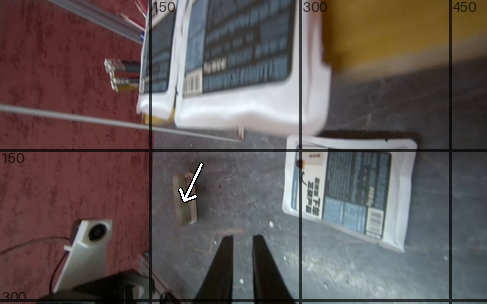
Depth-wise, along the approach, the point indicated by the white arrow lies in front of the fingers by 223 millimetres.
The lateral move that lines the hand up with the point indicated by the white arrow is 125 millimetres left.
